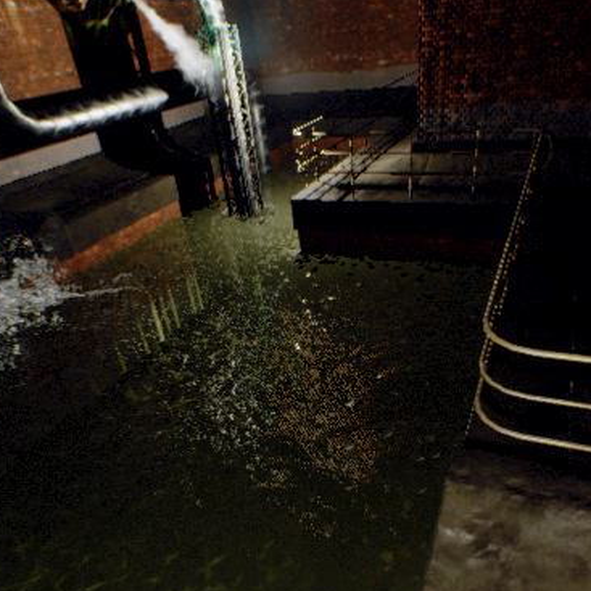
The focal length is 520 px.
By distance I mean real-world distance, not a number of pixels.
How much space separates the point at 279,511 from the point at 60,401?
6.13 metres

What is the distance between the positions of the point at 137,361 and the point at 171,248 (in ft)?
11.6

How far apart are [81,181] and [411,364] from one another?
10.2 m

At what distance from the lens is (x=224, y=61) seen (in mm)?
13799

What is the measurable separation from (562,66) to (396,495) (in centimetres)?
924

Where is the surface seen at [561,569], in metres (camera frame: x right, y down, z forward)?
(1.81, 1.86, 3.20)

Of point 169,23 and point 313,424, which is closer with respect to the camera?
point 313,424

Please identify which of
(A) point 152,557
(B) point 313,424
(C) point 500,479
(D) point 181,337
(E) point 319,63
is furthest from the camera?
(E) point 319,63

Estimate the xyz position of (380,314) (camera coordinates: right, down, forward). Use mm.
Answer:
(2088, 543, 12545)

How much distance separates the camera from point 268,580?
29.7 ft

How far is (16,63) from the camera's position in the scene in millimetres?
13827

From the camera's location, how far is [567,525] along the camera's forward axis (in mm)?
3354

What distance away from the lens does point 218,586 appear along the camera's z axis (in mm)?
9043

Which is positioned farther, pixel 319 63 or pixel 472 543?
pixel 319 63

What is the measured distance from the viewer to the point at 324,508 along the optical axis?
10.4 m

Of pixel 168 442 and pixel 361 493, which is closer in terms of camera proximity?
pixel 361 493

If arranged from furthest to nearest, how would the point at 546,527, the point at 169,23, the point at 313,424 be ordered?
the point at 169,23
the point at 313,424
the point at 546,527

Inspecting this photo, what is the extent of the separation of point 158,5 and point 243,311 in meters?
9.96

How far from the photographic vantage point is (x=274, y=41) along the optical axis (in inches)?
926

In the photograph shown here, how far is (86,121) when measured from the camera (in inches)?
486

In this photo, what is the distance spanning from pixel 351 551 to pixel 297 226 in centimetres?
726

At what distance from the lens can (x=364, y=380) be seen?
13162 mm

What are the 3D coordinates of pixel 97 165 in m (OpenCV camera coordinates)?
(-5.69, -3.60, 15.90)
